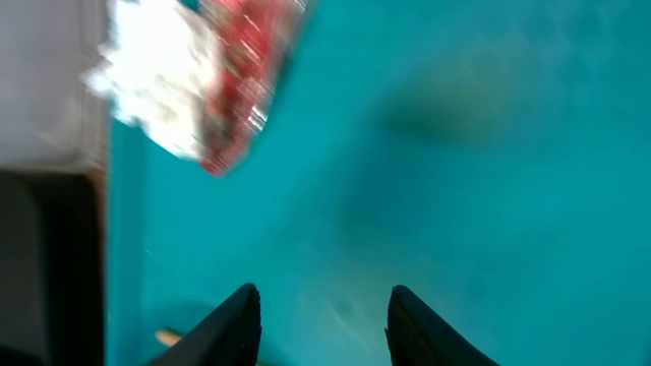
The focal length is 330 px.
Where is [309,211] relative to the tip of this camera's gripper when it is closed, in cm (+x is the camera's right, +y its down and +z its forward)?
(-0.7, -1.9, 8.3)

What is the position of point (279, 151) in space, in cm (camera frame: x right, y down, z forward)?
(-2.3, -1.6, 17.8)

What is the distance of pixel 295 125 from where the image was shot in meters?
0.17

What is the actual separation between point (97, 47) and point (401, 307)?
22.3 centimetres

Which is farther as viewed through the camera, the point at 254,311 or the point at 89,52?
the point at 89,52

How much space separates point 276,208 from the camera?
0.18m

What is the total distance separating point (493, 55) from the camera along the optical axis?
145mm

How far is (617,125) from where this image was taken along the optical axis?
0.14 m

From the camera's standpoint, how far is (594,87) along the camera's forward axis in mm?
137

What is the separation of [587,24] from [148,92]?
0.20 m

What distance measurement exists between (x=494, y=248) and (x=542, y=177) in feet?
0.13

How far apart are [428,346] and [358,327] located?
128 millimetres

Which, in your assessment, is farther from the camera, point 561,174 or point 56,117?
point 56,117

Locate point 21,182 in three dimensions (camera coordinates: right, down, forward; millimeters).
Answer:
(-182, 0, 198)

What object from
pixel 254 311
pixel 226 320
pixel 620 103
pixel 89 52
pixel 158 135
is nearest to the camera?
pixel 226 320

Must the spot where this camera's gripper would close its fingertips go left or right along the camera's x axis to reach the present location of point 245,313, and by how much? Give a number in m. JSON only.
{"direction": "left", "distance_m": 0.019}

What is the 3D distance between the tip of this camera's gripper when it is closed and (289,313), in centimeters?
10.5

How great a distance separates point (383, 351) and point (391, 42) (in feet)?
0.52

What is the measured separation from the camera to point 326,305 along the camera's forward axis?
7.20 inches

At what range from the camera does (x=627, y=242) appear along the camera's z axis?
141 mm

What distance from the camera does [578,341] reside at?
15.1cm

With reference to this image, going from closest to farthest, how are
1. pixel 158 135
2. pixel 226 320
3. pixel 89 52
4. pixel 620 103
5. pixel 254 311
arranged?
pixel 226 320 < pixel 254 311 < pixel 620 103 < pixel 158 135 < pixel 89 52

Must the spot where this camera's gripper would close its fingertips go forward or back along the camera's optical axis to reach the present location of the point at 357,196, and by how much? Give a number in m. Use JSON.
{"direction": "forward", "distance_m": 0.075}

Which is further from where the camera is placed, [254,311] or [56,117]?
[56,117]

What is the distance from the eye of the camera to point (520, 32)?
14.1cm

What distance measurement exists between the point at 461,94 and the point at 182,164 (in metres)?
0.16

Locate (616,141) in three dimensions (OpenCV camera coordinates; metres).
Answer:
(0.124, -0.017, 0.137)
